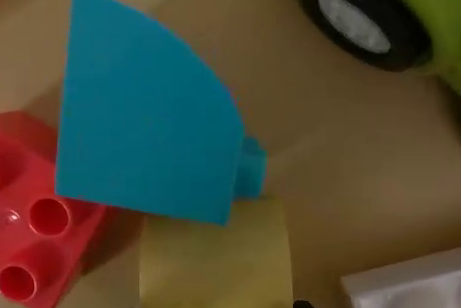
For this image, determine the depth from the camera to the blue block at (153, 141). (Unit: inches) 2.5in.
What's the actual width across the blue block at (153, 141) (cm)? 2.9cm.
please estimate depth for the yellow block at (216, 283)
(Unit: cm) 7.6cm.
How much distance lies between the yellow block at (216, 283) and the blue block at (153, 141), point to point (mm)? 31mm.
